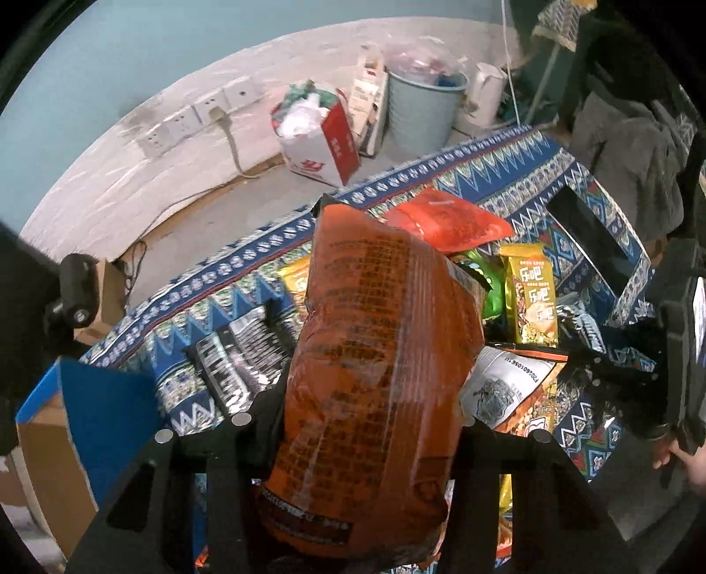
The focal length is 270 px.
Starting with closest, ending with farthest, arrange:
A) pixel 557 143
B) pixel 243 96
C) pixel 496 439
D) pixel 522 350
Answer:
pixel 496 439, pixel 522 350, pixel 557 143, pixel 243 96

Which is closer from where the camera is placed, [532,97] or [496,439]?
[496,439]

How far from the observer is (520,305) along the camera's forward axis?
166 millimetres

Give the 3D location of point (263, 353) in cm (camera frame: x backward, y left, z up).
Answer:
(-18.6, 6.3, -4.1)

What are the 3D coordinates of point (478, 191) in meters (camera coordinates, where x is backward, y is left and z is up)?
(-0.266, -0.145, 0.120)

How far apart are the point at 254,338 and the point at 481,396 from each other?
0.512 feet

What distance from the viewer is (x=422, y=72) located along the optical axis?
0.49 m

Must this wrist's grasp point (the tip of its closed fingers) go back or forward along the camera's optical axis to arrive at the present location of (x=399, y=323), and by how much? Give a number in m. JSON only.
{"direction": "back", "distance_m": 0.057}

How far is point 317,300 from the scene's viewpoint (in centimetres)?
8.3

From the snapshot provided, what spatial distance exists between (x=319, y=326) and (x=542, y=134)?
0.46 meters

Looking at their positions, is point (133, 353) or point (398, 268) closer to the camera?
point (398, 268)

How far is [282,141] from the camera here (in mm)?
543

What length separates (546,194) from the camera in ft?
0.89

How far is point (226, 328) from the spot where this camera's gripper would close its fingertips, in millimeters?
114

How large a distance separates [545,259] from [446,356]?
162 mm

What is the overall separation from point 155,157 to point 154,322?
1.976ft

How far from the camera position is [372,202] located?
25.2cm

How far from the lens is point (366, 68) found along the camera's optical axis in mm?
552

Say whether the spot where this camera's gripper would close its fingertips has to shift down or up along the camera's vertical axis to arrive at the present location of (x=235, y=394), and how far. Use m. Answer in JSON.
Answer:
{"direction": "down", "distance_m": 0.035}

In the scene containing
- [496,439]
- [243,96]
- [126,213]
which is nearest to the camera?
[496,439]

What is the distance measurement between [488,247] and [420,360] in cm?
23.4

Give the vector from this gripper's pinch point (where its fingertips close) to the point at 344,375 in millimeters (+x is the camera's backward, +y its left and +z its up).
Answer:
(64, 1, 15)

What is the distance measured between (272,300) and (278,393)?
0.525 ft

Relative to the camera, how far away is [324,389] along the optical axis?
0.07 m

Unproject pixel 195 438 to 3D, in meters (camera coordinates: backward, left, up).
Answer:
(-0.067, 0.050, -0.045)

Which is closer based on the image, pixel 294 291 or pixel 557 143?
pixel 294 291

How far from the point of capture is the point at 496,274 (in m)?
0.20
